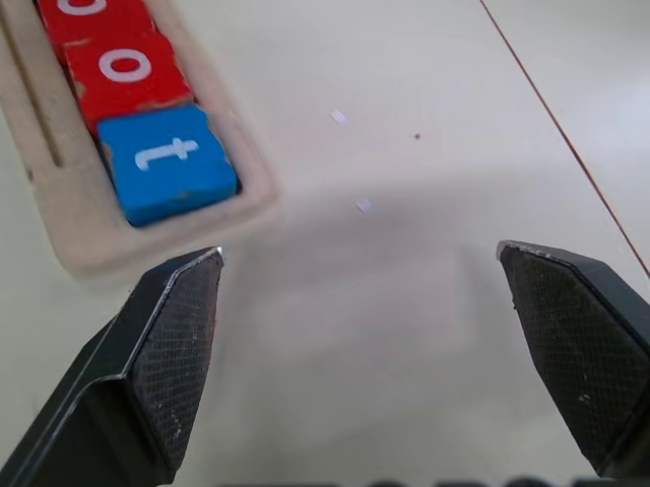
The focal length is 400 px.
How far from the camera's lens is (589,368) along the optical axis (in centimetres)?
6.8

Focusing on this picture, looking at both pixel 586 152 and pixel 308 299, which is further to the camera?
pixel 586 152

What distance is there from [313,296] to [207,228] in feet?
0.116

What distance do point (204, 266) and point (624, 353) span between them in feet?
0.253

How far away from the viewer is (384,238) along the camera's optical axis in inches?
4.97

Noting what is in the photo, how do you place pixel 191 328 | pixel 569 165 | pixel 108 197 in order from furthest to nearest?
pixel 569 165, pixel 108 197, pixel 191 328

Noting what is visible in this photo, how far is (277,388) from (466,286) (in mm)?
63

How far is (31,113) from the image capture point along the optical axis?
117 millimetres

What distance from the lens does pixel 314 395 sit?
102 mm

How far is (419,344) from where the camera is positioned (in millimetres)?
112

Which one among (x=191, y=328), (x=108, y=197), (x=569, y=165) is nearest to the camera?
(x=191, y=328)

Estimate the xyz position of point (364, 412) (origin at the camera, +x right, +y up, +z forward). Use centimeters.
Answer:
(1.1, -4.4, 10.2)

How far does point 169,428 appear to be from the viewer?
66 mm

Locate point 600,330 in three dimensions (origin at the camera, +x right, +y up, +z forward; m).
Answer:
(0.047, -0.015, 0.066)

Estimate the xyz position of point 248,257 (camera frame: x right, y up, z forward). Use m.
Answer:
(-0.020, -0.004, 0.113)

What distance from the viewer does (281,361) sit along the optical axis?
4.10 inches

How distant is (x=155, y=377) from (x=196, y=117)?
0.269ft

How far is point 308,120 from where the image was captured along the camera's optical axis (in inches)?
5.48

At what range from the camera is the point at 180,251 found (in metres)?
0.110

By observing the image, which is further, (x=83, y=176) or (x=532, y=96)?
(x=532, y=96)

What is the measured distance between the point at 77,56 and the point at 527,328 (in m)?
0.145

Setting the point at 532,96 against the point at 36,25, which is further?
the point at 532,96

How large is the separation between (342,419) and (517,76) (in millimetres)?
164
